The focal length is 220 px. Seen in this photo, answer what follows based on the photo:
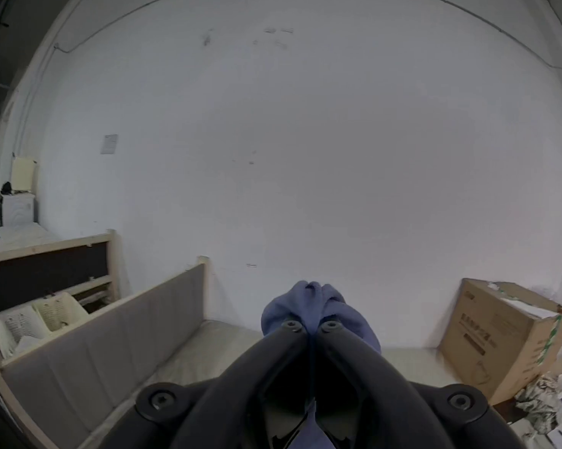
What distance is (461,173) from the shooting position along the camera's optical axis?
0.872 metres

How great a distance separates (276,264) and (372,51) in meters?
1.348

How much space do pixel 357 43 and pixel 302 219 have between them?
1.106 metres

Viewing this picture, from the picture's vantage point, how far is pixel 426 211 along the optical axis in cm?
94.6

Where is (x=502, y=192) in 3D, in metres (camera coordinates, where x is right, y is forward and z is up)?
(1.307, 0.808, 0.185)

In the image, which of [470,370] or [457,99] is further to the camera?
[457,99]

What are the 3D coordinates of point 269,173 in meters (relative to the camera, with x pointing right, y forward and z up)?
(-0.065, 1.094, 0.260)

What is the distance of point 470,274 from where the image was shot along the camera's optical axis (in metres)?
0.919

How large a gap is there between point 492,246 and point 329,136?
3.890 ft

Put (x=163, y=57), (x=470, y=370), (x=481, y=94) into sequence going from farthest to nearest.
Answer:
(x=163, y=57)
(x=481, y=94)
(x=470, y=370)

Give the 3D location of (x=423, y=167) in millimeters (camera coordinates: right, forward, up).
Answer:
(731, 923, 297)

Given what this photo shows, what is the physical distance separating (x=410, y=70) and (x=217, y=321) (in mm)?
1877

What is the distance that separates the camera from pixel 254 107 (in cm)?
107.9

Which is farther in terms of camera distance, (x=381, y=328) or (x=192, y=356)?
(x=381, y=328)

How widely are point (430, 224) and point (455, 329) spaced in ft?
2.232

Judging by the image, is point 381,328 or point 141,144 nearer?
point 381,328

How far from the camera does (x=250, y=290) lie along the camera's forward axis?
117.3 cm

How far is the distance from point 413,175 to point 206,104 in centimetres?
125.0

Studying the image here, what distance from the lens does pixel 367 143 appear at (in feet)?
3.204

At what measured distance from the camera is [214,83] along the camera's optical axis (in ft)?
3.668

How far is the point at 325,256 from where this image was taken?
107.6cm

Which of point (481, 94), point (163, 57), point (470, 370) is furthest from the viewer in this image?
point (163, 57)

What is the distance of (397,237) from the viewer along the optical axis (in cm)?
99.4
